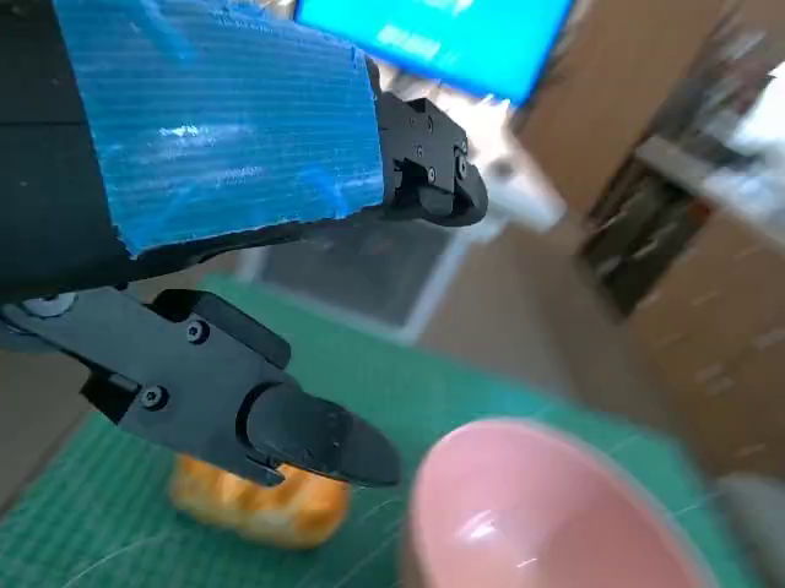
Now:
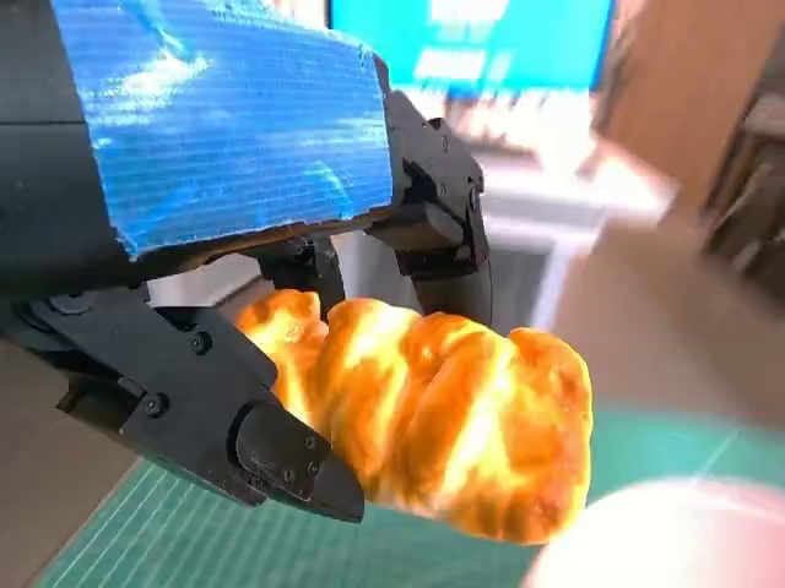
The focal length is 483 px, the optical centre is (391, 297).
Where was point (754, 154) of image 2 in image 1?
[636, 182]
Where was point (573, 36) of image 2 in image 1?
[517, 54]
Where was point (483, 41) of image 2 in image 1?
[442, 28]
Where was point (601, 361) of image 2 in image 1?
[475, 334]
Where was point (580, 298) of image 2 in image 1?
[470, 275]
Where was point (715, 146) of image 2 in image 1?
[608, 166]
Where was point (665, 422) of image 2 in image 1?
[514, 383]
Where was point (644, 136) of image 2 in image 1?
[555, 141]
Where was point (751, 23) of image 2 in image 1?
[658, 67]
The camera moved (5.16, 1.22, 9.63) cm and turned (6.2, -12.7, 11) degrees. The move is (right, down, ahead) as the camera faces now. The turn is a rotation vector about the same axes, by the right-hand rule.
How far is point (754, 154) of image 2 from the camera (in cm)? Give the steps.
Same point in image 1: (636, 182)
Lens distortion: small
Corrected for the turn = (636, 182) rotated by (-6.2, 12.7, -11) degrees = (754, 163)
Disparity in y = 163 - 154 = 9 px, too small to triangulate
Estimated depth ≈ 238.2 cm
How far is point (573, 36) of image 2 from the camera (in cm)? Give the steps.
Same point in image 1: (517, 54)
Lens distortion: small
Corrected for the turn = (517, 54) rotated by (-6.2, 12.7, -11) degrees = (583, 71)
Disparity in y = 71 - 36 = 35 px
Pixels from centre = 71 - 297 = -226 px
Depth = (focal length × move down - pixels from centre × move ahead) / disparity = (483 × 1.22 - (-226) × 9.63) / 35 = (589.26 - (-2176.38)) / 35 = 2765.64 / 35 = 79.0 cm
